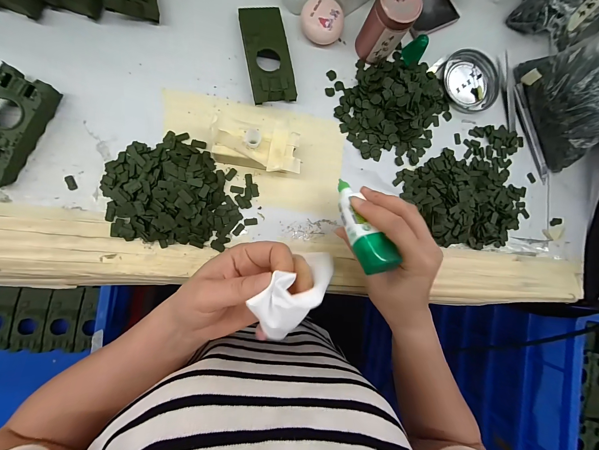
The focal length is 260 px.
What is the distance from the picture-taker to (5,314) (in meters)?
0.411

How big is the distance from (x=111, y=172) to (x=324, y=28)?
0.271 meters

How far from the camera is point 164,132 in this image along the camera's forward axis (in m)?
0.268

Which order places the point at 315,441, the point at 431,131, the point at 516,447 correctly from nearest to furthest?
the point at 315,441 → the point at 431,131 → the point at 516,447

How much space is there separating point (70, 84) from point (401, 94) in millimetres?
349

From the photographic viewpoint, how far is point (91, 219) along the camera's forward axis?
251mm

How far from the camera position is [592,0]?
30.5 centimetres

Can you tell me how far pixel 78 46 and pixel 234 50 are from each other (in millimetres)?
155

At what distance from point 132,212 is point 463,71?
428 millimetres

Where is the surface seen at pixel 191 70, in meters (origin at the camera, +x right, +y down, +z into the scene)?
(-0.117, -0.168, 0.276)

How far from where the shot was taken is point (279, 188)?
0.936 ft

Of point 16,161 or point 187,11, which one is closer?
point 16,161

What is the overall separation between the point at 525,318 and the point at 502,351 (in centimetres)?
8.2

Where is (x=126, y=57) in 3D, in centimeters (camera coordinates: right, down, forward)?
(-18.0, -17.4, 26.6)

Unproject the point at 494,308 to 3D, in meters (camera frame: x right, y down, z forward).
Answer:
(0.366, 0.156, 0.480)

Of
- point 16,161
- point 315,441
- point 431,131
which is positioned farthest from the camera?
point 431,131

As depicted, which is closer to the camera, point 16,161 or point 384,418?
point 384,418

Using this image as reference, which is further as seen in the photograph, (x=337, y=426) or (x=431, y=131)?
(x=431, y=131)

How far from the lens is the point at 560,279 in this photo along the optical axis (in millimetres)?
338

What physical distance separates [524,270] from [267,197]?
33.3 centimetres

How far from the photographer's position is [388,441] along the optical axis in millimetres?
193

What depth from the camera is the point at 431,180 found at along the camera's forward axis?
0.301m

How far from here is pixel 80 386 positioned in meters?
0.231
